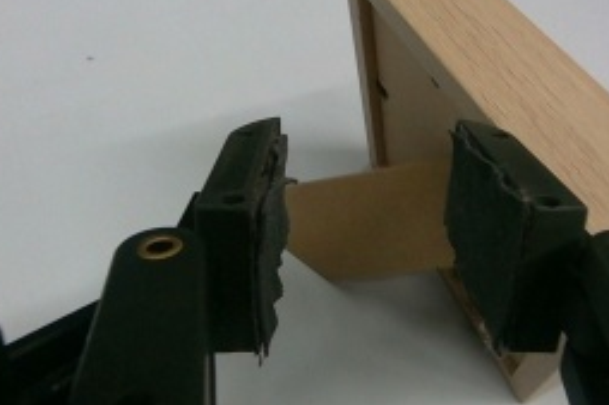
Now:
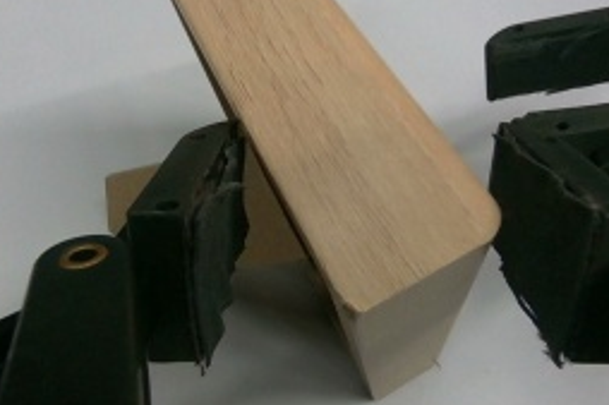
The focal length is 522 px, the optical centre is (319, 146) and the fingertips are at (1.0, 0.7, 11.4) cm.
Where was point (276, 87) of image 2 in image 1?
[522, 103]
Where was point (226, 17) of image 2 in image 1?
[466, 51]
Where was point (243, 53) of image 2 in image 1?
[489, 80]
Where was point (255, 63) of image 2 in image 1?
[502, 88]
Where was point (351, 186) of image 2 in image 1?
out of view
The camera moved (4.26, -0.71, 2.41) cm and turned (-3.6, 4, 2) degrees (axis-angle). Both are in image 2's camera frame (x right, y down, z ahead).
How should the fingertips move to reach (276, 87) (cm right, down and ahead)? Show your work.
In image 1: (522, 103)
Lens distortion: small
With the camera's turn undone = (522, 103) rotated by (3.6, -4, -2) degrees = (480, 65)
Parallax in x = 480 − 276 = 204 px
Pixels from centre = 480 − 319 = 161 px
Depth = (focal length × move right − pixels from centre × move ahead) / parallax = (522 × 4.26 − 161 × 2.41) / 204 = (2223.72 − 388.01) / 204 = 1835.71 / 204 = 9.0 cm
Right of the camera = (x − centre x) × depth / focal length = (276 − 319) × 9.0 / 522 = -0.7 cm
Down from the camera = (y − centre y) × depth / focal length = (87 − 146) × 9.0 / 522 = -1.0 cm
Offset = (right, down, depth) − fingertips = (-0.7, -1.0, 9.0) − (1.0, 0.7, 11.4) = (-1.7, -1.7, -2.4) cm
Would closing now pinch that exact spot? no
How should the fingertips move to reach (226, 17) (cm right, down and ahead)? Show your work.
In image 1: (466, 51)
Lens distortion: small
With the camera's turn undone = (466, 51) rotated by (3.6, -4, -2) degrees = (425, 14)
Parallax in x = 425 − 226 = 199 px
Pixels from centre = 425 − 319 = 106 px
Depth = (focal length × move right − pixels from centre × move ahead) / parallax = (522 × 4.26 − 106 × 2.41) / 199 = (2223.72 − 255.46) / 199 = 1968.26 / 199 = 9.9 cm
Right of the camera = (x − centre x) × depth / focal length = (226 − 319) × 9.9 / 522 = -1.8 cm
Down from the camera = (y − centre y) × depth / focal length = (17 − 146) × 9.9 / 522 = -2.4 cm
Offset = (right, down, depth) − fingertips = (-1.8, -2.4, 9.9) − (1.0, 0.7, 11.4) = (-2.8, -3.1, -1.5) cm
Would closing now pinch that exact spot? no
